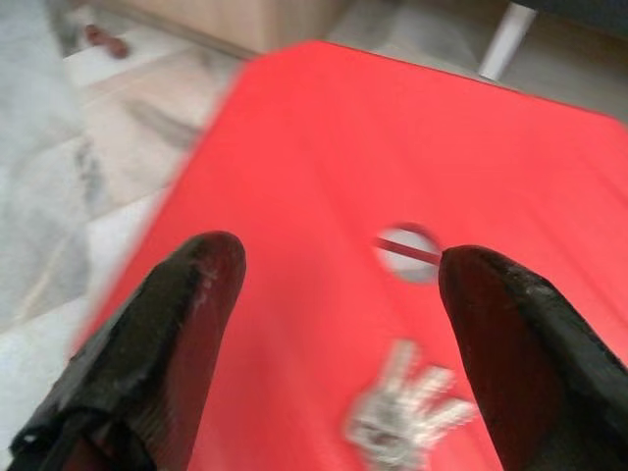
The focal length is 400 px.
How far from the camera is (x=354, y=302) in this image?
182 mm

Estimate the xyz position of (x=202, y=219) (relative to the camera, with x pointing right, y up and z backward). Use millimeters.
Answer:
(-59, 7, -209)

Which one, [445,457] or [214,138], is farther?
[214,138]

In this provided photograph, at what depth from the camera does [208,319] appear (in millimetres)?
73

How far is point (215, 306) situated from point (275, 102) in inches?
7.49

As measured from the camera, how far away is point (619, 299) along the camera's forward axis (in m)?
0.181

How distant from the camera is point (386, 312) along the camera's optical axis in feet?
0.592

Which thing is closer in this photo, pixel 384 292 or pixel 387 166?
pixel 384 292

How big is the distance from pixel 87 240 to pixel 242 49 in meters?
0.457

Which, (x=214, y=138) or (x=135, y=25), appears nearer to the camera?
(x=214, y=138)

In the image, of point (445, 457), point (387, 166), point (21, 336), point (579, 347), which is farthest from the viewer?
point (21, 336)

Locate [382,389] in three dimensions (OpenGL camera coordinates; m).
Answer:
(0.028, -0.065, -0.163)

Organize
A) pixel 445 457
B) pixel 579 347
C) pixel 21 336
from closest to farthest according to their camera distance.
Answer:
pixel 579 347, pixel 445 457, pixel 21 336

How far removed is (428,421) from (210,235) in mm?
119

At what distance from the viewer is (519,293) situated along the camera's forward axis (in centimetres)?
7.0

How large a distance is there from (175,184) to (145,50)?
797 mm

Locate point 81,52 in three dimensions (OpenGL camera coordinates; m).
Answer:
(-0.506, 0.393, -0.853)

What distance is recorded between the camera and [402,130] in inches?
9.20

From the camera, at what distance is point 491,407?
3.00 inches

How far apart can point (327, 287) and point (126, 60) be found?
87.5 cm

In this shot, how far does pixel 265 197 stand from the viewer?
0.214 metres

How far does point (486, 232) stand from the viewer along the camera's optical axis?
7.96 inches

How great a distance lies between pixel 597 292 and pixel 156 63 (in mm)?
903
